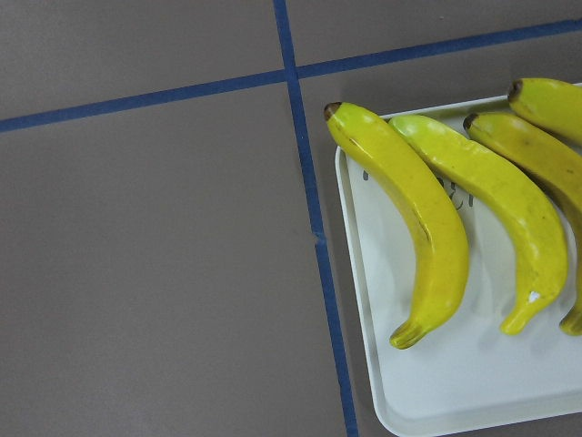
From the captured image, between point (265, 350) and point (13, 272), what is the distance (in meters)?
0.222

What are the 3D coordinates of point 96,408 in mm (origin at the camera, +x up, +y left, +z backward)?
(-160, 166, -360)

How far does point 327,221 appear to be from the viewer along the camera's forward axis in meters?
0.351

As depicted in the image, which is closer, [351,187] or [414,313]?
[414,313]

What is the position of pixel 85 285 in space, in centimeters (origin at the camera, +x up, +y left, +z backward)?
(-5.4, 17.2, -35.4)

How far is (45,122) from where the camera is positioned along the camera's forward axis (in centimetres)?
34.5

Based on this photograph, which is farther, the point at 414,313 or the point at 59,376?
the point at 59,376

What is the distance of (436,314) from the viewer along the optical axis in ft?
1.057

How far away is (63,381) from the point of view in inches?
14.12

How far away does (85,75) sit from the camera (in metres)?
0.343

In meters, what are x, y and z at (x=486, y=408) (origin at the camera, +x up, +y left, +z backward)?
(-0.159, -0.165, -0.357)

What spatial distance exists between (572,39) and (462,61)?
91 mm

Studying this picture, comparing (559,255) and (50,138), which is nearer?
(559,255)

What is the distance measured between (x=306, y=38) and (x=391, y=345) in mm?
262

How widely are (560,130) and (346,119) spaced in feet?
0.536

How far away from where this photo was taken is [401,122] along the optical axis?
0.321 meters

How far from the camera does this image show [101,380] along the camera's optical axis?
0.359 metres

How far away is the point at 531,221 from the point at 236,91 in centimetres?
25.0

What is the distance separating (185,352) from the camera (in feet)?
1.171

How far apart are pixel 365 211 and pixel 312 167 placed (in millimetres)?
56

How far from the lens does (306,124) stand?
0.345 metres
